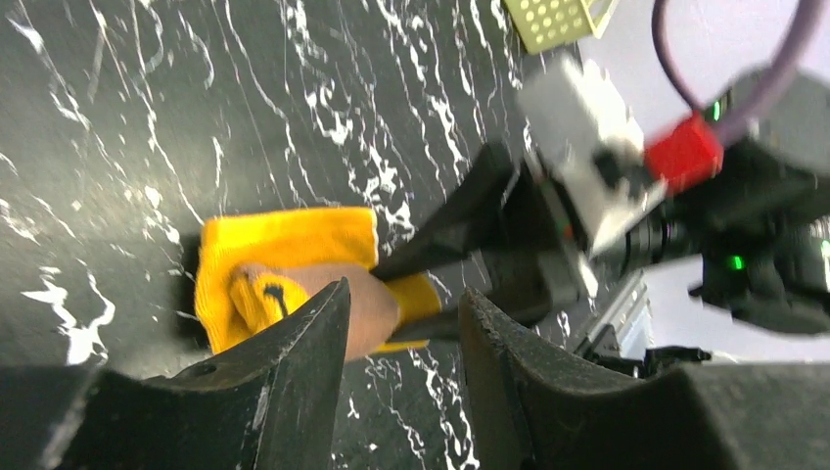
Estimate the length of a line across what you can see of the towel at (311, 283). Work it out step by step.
Physical size ~ 14.3 cm
Endpoints: (196, 283), (431, 283)
Size in pixels = 431 - 196 = 235 px
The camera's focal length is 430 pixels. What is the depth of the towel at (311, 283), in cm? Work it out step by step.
Distance = focal length * physical size / size in pixels = 430 * 14.3 / 235 = 26.2 cm
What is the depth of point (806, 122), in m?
0.171
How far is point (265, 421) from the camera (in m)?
0.073
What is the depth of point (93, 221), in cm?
19.6
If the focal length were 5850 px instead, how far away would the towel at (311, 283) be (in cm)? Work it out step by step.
Distance = focal length * physical size / size in pixels = 5850 * 14.3 / 235 = 356.0 cm
